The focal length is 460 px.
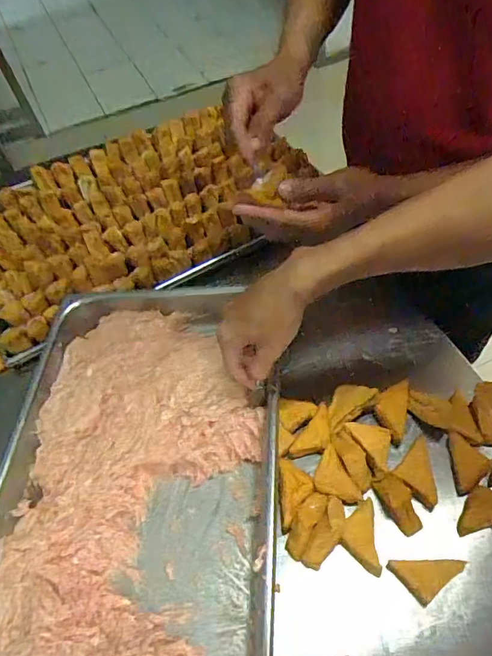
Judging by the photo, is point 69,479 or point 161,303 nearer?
point 69,479

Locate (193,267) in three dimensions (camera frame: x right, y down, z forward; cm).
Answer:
(-8.4, -9.9, 78.8)

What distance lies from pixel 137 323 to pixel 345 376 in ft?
1.04

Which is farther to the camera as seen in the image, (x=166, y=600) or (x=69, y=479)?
(x=69, y=479)

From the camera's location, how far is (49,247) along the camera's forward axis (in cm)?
83.2

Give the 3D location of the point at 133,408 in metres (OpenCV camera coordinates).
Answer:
(-0.147, 0.108, 0.614)

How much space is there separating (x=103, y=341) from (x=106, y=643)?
1.255ft

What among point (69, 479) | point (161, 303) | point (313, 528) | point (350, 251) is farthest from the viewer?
point (161, 303)

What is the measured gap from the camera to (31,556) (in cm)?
51.6

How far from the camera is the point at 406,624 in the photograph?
0.46m

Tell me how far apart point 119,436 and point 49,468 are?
0.09m

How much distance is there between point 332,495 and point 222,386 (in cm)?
19.4

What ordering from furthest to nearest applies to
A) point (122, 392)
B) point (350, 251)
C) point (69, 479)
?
point (122, 392) → point (69, 479) → point (350, 251)

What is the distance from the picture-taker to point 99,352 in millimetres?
675

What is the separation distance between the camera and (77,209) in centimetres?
92.9

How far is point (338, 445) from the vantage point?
1.773 feet

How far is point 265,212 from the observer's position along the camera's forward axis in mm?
508

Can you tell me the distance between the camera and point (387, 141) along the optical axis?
2.497 feet

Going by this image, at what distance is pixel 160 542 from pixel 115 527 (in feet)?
0.18

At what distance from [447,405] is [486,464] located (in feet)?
0.28

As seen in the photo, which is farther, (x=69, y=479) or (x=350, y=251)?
(x=69, y=479)

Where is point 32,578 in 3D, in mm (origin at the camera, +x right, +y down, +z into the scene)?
(-233, 276, 505)

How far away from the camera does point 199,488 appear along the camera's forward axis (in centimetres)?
57.1
